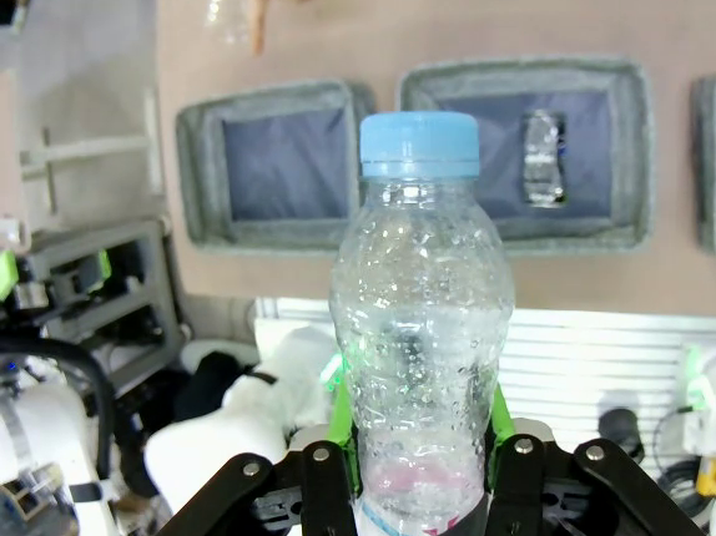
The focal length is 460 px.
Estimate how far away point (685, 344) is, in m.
0.69
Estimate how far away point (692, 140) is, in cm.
47.5
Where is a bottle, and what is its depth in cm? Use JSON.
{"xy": [422, 282], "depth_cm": 9.8}
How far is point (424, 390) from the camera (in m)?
0.11
